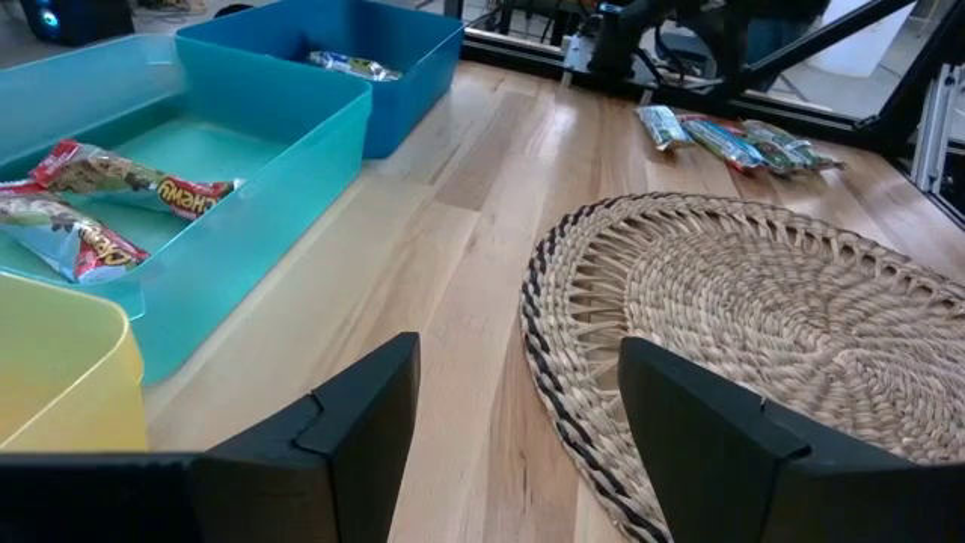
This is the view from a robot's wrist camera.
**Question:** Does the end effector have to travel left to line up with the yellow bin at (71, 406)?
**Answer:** Yep.

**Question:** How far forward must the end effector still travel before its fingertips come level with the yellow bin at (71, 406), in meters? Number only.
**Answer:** 0.019

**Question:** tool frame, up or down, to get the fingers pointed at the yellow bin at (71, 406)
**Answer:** down

